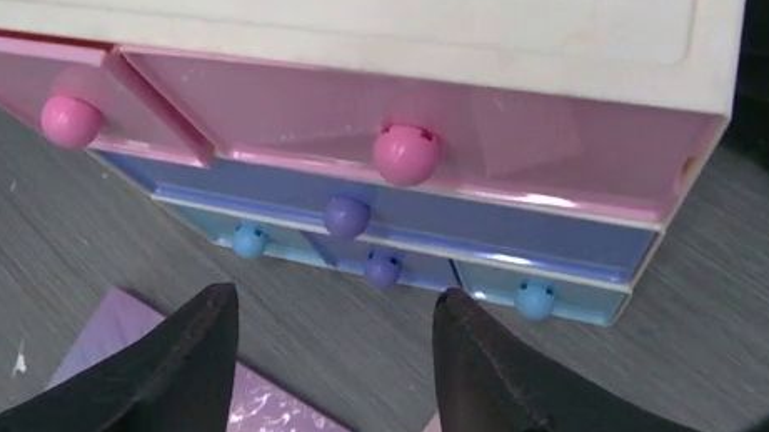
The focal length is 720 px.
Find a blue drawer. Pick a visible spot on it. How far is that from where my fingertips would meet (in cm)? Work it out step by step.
Where the fingertips would meet: pixel (330, 301), depth: about 14.9 cm
Blue drawer: pixel (562, 246), depth: about 25.7 cm
Ahead = object depth - fingertip depth = 25.7 - 14.9 = 10.8 cm
Right of the fingertips: about 8.1 cm
Down from the fingertips: about -0.7 cm
Straight-line distance = sqrt(ahead^2 + right^2 + down^2) = sqrt(10.8^2 + 8.1^2 + (-0.7)^2) = 13.5 cm
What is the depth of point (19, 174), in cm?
48.4
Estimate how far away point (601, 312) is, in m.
0.35
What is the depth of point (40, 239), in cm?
46.4
